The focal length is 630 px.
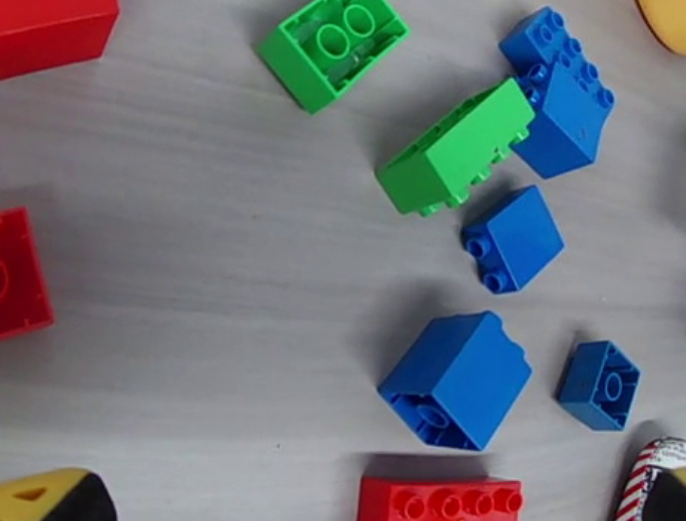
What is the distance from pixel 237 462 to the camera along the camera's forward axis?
19.2 centimetres

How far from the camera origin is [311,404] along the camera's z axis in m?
0.211

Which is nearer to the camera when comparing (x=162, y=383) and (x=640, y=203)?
(x=162, y=383)

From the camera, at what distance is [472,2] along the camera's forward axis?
0.291 meters

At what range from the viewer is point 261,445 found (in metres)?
0.198

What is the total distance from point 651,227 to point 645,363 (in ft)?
0.276

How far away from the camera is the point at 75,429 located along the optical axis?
0.547ft

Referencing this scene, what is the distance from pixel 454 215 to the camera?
0.260 metres

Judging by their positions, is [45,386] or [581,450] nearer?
[45,386]

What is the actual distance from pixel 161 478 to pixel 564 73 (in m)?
0.234

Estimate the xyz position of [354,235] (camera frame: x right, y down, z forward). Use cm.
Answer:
(0.4, -0.9, 23.0)

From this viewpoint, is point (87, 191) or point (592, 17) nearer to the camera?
point (87, 191)

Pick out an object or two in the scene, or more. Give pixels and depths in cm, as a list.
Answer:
- blue neighbour [561, 88]: 26.2 cm
- long green brick [454, 148]: 22.0 cm

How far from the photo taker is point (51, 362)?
0.166m

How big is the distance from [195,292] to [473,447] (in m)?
0.108

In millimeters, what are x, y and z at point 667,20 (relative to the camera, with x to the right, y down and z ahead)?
(218, -159, 356)

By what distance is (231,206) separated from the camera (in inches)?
8.11

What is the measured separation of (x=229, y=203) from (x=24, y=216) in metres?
0.074
